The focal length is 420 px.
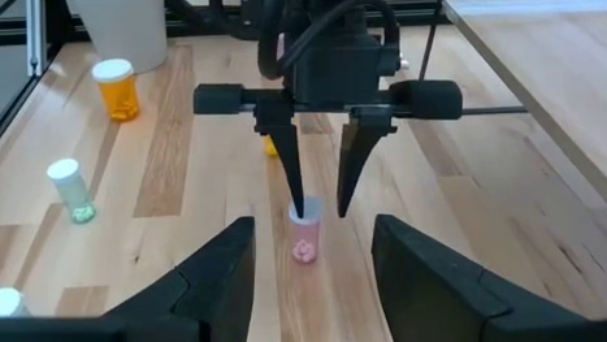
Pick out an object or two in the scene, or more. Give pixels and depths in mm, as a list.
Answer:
- white cap (309, 211): 331 mm

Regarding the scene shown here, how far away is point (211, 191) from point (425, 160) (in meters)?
0.235

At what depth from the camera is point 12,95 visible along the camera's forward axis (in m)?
0.559

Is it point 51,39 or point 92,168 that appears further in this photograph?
point 51,39

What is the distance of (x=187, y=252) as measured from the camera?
0.369 m

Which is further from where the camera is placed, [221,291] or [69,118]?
[69,118]

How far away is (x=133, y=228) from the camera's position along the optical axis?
0.388 meters

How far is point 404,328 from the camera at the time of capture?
0.087 meters

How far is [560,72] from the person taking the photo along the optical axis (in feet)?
1.071

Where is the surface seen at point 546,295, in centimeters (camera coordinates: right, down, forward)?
(19.4, 10.0, 35.1)

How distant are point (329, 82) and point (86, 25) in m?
0.450

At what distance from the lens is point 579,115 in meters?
0.286

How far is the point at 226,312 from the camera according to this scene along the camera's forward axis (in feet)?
0.230

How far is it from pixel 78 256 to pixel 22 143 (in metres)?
0.205

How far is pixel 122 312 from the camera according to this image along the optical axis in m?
0.058

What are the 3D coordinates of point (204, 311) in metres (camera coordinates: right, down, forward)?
(-0.014, 0.020, 0.060)

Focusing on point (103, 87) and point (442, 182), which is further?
point (103, 87)

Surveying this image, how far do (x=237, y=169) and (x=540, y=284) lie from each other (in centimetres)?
29.7
